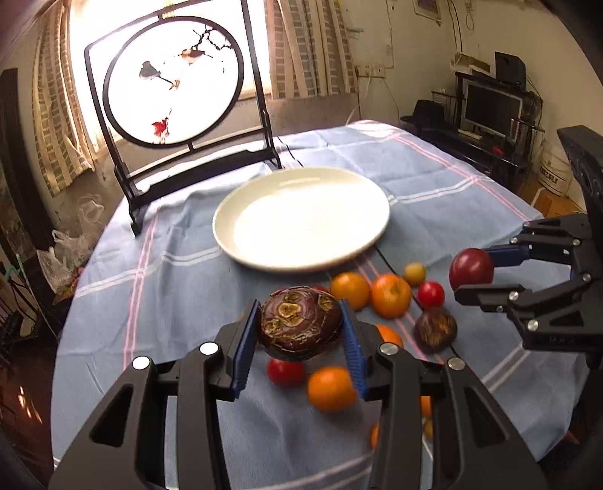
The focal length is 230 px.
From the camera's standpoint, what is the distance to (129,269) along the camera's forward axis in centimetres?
31.6

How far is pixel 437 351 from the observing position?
0.169 meters

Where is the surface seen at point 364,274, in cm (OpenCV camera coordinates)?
(7.8, 3.1, 26.4)

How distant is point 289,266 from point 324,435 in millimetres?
167

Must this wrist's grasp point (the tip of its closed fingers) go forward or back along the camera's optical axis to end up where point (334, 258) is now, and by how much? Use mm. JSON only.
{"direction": "forward", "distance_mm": 108}

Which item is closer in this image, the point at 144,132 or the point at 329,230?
the point at 329,230

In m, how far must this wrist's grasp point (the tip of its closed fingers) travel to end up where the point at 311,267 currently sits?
0.109

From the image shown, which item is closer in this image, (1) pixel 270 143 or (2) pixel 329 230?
(2) pixel 329 230

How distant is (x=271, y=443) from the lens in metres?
0.137

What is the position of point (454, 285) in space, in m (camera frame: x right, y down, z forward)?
(0.121, 0.029, 0.148)

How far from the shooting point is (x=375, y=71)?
1002 mm

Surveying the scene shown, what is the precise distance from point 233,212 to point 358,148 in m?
0.399

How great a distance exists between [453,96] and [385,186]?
1.369 metres

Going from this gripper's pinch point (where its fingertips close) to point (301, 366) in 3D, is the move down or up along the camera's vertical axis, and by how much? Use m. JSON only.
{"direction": "down", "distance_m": 0.064}

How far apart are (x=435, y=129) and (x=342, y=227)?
116.4cm

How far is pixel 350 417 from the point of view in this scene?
148 mm

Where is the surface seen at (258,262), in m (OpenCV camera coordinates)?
(-0.043, 0.016, 0.248)

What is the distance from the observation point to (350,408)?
0.508 feet

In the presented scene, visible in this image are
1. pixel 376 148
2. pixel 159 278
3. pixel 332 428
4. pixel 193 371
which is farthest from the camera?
pixel 376 148

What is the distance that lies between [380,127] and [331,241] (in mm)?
596

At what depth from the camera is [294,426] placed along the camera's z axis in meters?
0.147

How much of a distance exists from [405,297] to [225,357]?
18.3 cm

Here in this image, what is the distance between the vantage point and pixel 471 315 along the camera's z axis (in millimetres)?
193

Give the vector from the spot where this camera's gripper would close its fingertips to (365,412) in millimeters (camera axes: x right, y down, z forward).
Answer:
(56, 101, 18)

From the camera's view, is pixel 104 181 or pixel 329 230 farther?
pixel 104 181

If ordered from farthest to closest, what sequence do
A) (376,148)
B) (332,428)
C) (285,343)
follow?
1. (376,148)
2. (332,428)
3. (285,343)

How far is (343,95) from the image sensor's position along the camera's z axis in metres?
1.050
